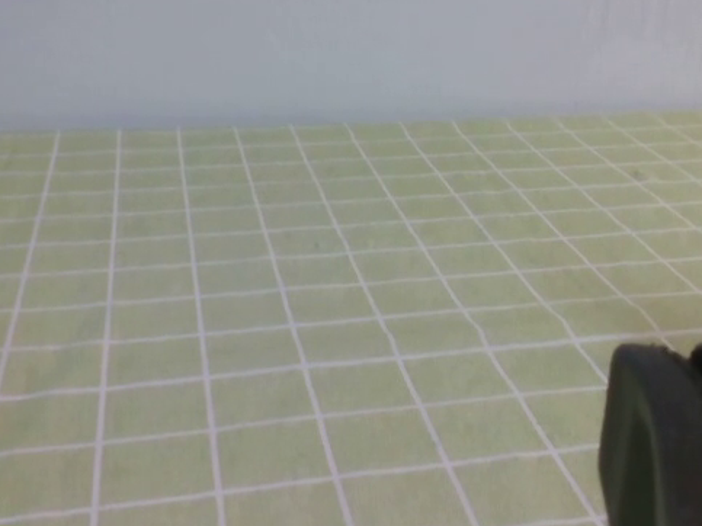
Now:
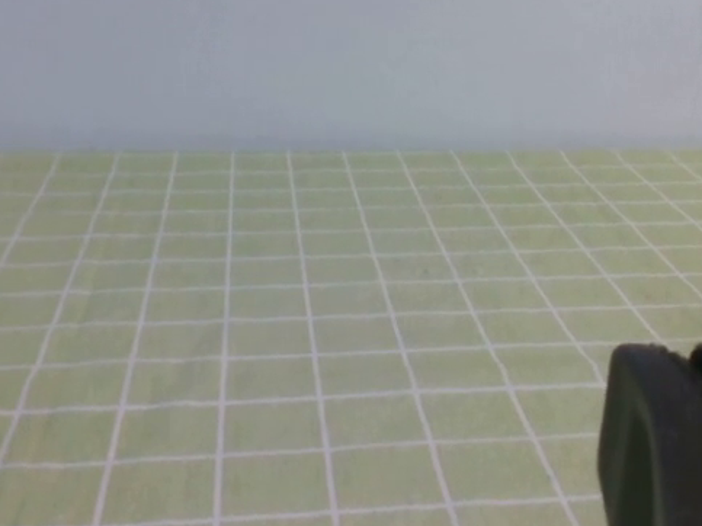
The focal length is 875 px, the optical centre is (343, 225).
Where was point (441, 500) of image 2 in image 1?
[327, 473]
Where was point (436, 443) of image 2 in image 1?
[324, 417]
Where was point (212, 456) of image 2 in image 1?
[92, 444]
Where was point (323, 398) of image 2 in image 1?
[209, 378]
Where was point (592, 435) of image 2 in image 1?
[477, 399]
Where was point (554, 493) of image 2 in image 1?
[439, 459]
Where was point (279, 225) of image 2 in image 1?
[167, 204]
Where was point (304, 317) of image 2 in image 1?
[192, 296]
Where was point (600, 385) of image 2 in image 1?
[486, 350]
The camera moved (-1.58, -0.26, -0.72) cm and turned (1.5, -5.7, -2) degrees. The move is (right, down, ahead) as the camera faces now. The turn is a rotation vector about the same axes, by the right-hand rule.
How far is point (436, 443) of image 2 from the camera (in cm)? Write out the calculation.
Match in image 1: (324, 417)
Lens distortion: small
Corrected for the turn = (324, 417) rotated by (-1.5, 5.7, 2) degrees = (404, 442)
Shift in x = 404 - 436 = -32 px
Pixels from centre = 404 - 343 = 61 px
Depth = (focal length × move right - pixels from centre × move ahead) / shift = (875 × (-1.58) - 61 × (-0.72)) / (-32) = (-1382.5 - (-43.92)) / (-32) = -1338.58 / (-32) = 41.8 cm
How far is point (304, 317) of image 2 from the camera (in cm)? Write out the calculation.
Match in image 1: (192, 296)
Lens distortion: small
Corrected for the turn = (192, 296) rotated by (-1.5, 5.7, 2) degrees = (277, 314)
Shift in x = 277 - 304 = -27 px
Pixels from centre = 277 - 343 = -66 px
Depth = (focal length × move right - pixels from centre × move ahead) / shift = (875 × (-1.58) - (-66) × (-0.72)) / (-27) = (-1382.5 - 47.52) / (-27) = -1430.02 / (-27) = 53.0 cm
